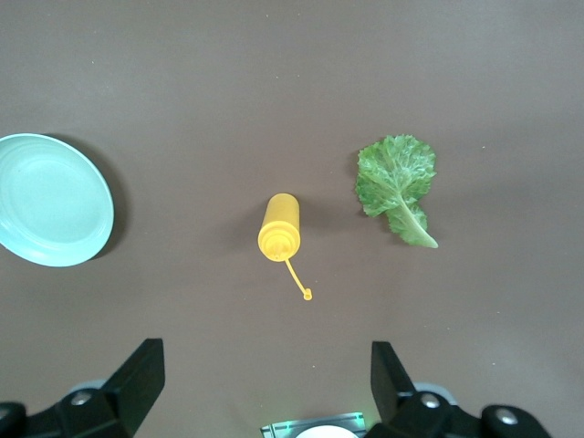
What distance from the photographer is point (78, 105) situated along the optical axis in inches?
18.85

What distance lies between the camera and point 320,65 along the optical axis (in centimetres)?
45.9

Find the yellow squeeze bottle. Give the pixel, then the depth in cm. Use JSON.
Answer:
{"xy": [278, 225], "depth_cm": 39.1}

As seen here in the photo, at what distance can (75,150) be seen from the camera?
477mm

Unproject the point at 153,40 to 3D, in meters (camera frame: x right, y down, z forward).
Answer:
(-0.181, -0.232, 0.451)

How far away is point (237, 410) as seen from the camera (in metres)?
0.662

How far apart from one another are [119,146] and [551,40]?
59.1cm

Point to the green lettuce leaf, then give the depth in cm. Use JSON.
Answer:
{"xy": [397, 186], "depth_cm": 49.1}

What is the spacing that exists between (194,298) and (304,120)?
33.4 cm

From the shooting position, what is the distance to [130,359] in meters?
0.130

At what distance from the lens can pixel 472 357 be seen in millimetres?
616

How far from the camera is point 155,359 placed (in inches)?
5.58

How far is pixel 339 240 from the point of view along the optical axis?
543 mm

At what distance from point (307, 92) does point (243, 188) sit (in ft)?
0.527

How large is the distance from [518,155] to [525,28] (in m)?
0.162

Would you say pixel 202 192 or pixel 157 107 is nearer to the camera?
pixel 157 107

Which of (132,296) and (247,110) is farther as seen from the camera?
(132,296)

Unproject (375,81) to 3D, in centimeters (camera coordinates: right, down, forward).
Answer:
(10.7, -18.4, 46.5)
